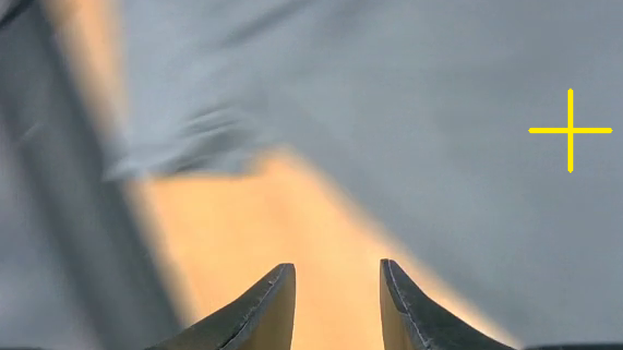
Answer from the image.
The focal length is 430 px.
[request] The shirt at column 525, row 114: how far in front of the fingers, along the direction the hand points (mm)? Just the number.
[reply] 91
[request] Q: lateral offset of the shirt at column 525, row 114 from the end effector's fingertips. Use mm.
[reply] right by 91
